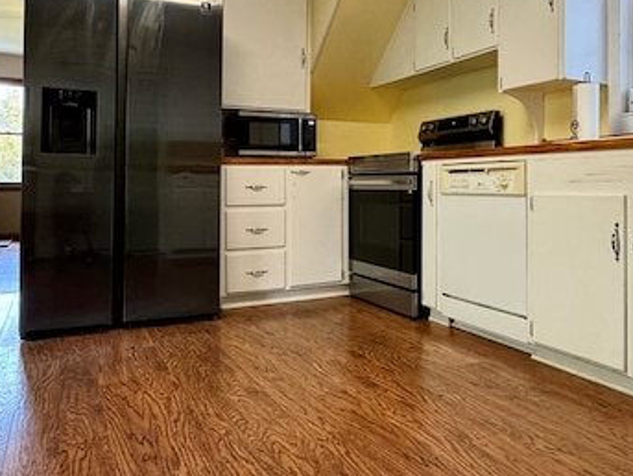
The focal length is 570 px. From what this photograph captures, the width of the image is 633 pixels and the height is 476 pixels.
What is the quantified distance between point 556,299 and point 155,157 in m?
2.03

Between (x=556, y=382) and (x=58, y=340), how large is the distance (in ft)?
7.23

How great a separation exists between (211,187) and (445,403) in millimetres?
1763

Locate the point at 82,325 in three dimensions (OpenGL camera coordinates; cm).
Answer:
(-110, -40, -293)

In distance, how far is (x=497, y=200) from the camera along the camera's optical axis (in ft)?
7.71

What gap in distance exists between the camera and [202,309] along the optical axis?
10.2ft

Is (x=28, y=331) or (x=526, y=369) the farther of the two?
(x=28, y=331)

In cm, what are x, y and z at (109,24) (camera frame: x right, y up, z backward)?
(-100, 105, -283)

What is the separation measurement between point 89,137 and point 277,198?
104cm

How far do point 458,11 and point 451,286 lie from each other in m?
1.51

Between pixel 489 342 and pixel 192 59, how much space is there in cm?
205

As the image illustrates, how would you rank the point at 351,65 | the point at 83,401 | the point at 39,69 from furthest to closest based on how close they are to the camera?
the point at 351,65 → the point at 39,69 → the point at 83,401

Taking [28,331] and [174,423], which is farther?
[28,331]

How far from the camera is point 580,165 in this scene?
1.92 meters

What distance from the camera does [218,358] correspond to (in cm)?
243

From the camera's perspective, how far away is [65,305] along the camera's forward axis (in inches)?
114

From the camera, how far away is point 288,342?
2639 mm

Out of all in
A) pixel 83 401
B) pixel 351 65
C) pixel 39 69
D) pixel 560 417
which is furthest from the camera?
pixel 351 65

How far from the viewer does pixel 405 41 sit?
3.44 m

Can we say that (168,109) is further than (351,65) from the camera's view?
No

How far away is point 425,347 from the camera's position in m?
2.46

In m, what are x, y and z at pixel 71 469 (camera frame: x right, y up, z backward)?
(-0.59, -0.56, -1.55)

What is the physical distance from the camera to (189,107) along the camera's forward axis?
3.00 meters
